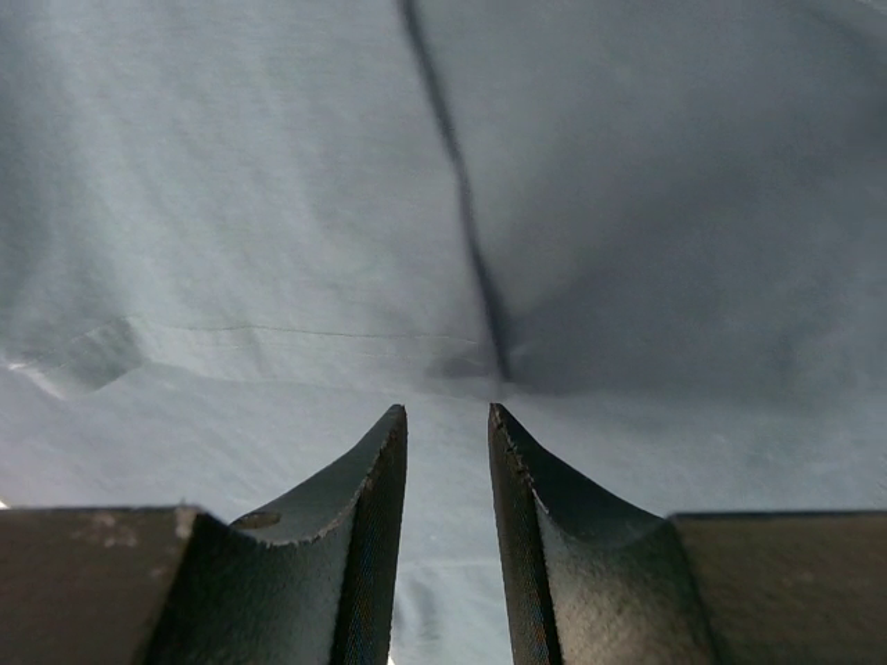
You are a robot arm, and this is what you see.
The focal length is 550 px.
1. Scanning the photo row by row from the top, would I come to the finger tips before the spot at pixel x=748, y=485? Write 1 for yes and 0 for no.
1
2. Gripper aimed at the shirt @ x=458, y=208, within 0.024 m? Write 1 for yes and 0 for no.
0
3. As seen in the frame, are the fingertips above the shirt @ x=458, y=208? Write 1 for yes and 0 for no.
0
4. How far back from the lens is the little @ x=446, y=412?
0.167 m
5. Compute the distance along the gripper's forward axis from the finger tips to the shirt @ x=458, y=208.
0.020 m
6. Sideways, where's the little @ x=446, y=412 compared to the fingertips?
0.001 m to the left
